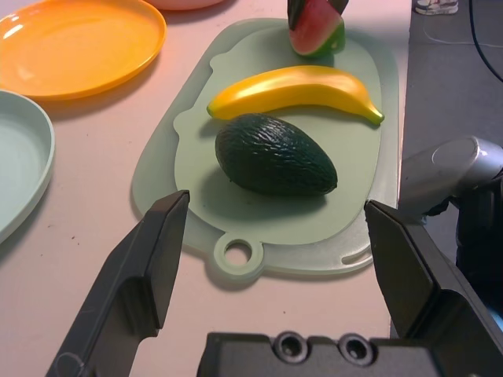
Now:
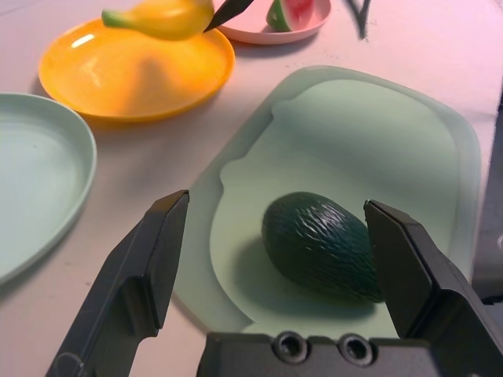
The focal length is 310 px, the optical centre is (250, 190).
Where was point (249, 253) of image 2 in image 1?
[211, 181]
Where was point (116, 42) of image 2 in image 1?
[46, 28]
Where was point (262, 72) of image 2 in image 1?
[195, 34]
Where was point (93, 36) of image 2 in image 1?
[22, 26]
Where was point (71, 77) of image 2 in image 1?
[7, 66]
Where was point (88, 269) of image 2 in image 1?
[69, 224]
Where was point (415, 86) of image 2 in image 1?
hidden
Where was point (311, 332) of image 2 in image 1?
[275, 228]
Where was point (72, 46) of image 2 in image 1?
[4, 38]
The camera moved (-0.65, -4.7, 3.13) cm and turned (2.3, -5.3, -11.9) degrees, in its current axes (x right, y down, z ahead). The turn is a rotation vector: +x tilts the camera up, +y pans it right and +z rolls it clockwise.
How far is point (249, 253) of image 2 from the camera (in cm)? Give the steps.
Match in image 1: (211, 181)
Lens distortion: small
With the camera's turn undone = (211, 181) rotated by (-2.3, 5.3, 11.9) degrees = (241, 189)
Shift in y = 189 − 253 = -64 px
Pixels from centre = 189 − 190 = -1 px
Depth = (focal length × move down − pixels from centre × move ahead) ÷ shift = (310 × (-4.7) − (-1) × 3.13) ÷ (-64) = (-1457 − (-3.13)) ÷ (-64) = -1453.87 ÷ (-64) = 22.7 cm
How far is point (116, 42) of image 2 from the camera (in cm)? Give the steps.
Match in image 1: (46, 28)
Lens distortion: small
With the camera's turn undone = (46, 28) rotated by (-2.3, 5.3, 11.9) degrees = (122, 18)
Shift in y = 18 − 42 = -24 px
Pixels from centre = 18 − 190 = -172 px
Depth = (focal length × move down − pixels from centre × move ahead) ÷ shift = (310 × (-4.7) − (-172) × 3.13) ÷ (-24) = (-1457 − (-538.36)) ÷ (-24) = -918.64 ÷ (-24) = 38.3 cm
